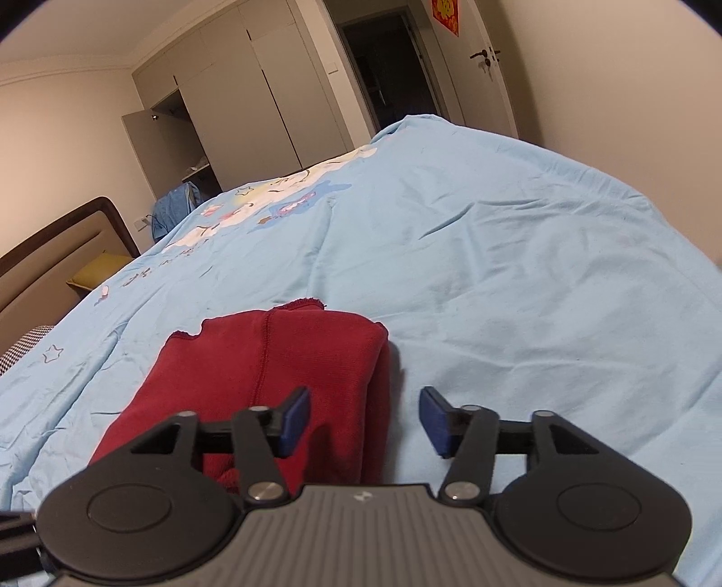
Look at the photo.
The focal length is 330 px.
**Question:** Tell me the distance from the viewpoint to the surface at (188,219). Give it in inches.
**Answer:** 58.5 in.

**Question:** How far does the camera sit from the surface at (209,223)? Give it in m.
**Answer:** 1.342 m.

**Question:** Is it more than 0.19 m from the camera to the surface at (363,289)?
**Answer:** Yes.

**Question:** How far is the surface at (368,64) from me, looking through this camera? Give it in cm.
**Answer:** 338.2 cm.

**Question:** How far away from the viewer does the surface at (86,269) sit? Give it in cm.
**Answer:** 149.1 cm.

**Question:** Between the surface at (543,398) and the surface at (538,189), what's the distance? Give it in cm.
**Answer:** 31.0 cm.

